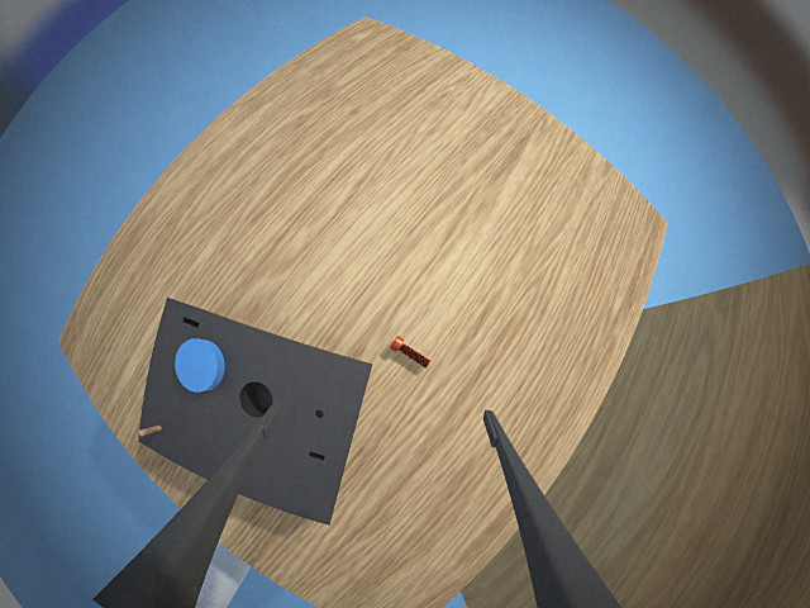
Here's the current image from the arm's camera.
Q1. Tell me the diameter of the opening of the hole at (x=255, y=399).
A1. About 0.029 meters

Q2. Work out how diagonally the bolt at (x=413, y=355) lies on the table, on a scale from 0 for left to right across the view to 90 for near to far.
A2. About 33°

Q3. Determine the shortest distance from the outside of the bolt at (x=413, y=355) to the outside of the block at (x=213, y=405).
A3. About 0.022 meters

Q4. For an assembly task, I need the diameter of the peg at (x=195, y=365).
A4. About 0.043 meters

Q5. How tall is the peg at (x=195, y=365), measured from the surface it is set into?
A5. About 0.014 meters

